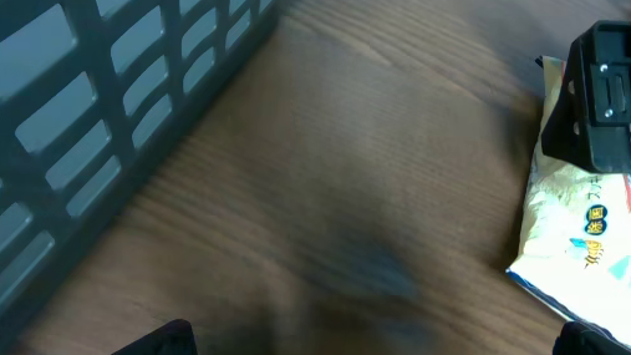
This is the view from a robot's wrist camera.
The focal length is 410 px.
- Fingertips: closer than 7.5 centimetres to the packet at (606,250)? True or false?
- false
